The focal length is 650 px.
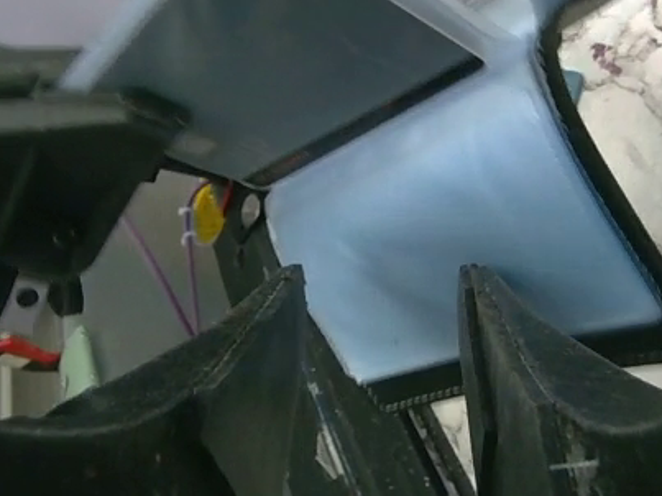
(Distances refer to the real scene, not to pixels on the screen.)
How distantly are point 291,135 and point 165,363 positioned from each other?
0.070m

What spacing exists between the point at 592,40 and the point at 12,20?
69.3 centimetres

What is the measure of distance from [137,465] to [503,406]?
62 millimetres

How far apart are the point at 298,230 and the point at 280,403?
0.054 metres

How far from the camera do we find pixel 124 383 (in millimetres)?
89

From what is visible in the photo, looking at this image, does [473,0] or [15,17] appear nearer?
[473,0]

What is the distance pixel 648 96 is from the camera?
11.10 inches

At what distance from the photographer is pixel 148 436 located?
70 millimetres

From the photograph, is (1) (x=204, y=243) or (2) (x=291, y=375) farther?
(1) (x=204, y=243)

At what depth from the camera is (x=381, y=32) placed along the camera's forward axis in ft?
0.368

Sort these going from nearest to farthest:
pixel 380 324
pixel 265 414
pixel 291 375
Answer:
pixel 265 414
pixel 291 375
pixel 380 324

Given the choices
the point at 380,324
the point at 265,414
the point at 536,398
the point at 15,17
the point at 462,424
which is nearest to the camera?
the point at 536,398

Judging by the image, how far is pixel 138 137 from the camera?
14.5 cm

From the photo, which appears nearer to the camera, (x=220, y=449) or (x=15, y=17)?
(x=220, y=449)

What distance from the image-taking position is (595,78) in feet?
1.007

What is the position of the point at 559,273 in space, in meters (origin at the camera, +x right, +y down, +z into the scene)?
(0.046, 0.005, 0.126)

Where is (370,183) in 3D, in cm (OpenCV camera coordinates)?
(0.9, -1.5, 14.4)

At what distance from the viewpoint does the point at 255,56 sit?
0.405 feet

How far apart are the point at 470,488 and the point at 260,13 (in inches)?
11.88

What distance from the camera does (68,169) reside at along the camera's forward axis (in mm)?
163

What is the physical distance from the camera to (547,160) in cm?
11.7

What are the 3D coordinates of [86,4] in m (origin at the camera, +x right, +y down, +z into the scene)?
(-0.288, -0.289, 0.777)

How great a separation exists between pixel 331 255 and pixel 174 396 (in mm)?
85
